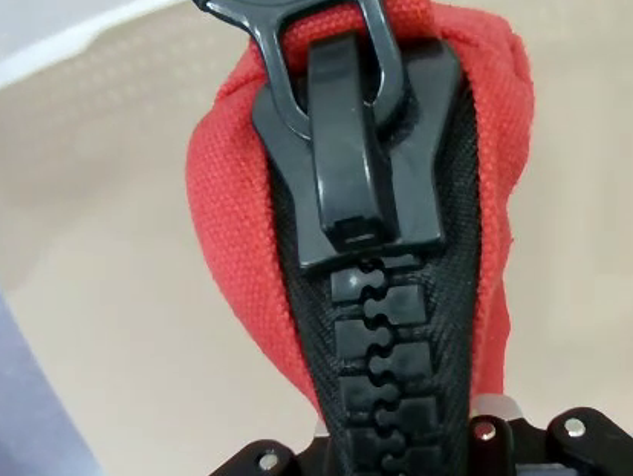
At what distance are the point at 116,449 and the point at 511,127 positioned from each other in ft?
1.62

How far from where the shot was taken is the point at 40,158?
1.212 ft

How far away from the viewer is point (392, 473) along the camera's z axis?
7.5cm

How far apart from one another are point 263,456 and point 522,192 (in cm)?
28.7

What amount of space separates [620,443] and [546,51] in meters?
0.28

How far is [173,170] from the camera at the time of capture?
14.27 inches

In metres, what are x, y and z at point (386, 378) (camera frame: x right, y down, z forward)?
(0.009, 0.019, 0.073)

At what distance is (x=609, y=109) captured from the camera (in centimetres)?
31.5

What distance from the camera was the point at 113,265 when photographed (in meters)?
0.40

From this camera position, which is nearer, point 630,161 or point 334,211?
point 334,211

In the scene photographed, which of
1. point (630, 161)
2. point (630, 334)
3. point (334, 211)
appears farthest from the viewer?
point (630, 334)

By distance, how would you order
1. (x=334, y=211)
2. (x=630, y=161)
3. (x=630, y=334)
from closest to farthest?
(x=334, y=211) → (x=630, y=161) → (x=630, y=334)

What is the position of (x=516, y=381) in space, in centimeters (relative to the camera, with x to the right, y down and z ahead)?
(15.2, 11.3, 40.2)

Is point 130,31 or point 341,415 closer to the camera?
point 341,415

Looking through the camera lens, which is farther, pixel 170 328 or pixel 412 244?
pixel 170 328

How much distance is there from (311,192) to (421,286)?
0.02 meters

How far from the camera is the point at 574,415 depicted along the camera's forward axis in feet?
0.33

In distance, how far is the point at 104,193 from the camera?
37.5 centimetres

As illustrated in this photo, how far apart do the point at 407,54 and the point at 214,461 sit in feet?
1.50

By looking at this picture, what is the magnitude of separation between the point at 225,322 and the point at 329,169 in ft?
1.14

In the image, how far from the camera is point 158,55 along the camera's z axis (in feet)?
1.09

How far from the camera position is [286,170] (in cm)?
8.1

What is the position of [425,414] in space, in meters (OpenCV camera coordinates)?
(0.014, 0.024, 0.072)
